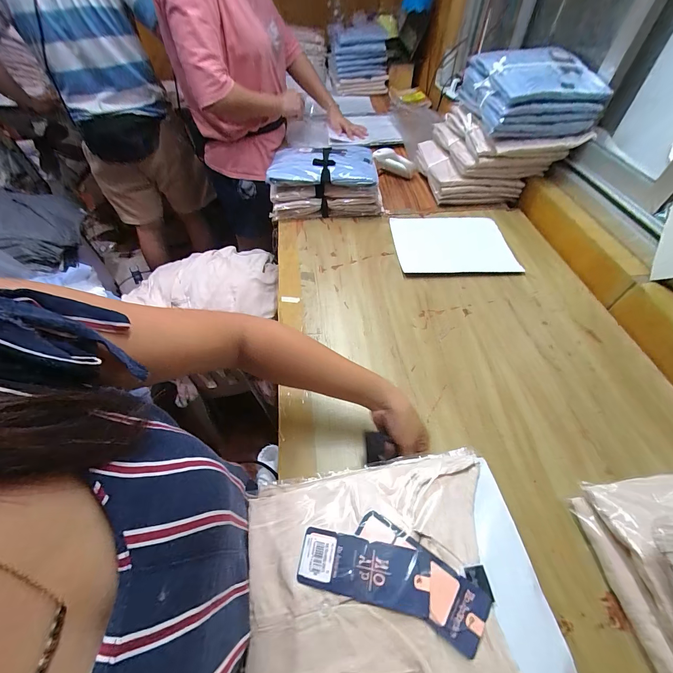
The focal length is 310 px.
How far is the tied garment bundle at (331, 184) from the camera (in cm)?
76.5
